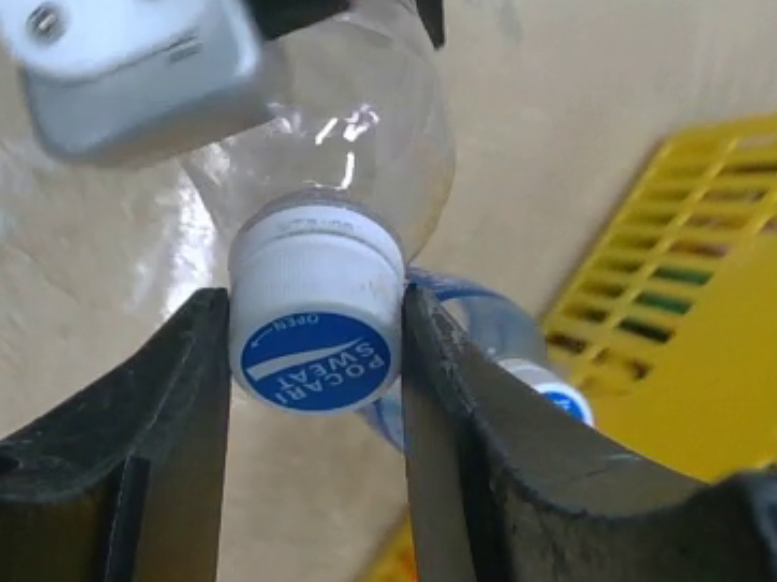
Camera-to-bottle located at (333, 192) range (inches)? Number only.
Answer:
6.0
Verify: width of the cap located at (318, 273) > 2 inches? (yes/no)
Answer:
no
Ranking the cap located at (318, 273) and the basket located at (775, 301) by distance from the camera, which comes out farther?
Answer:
basket
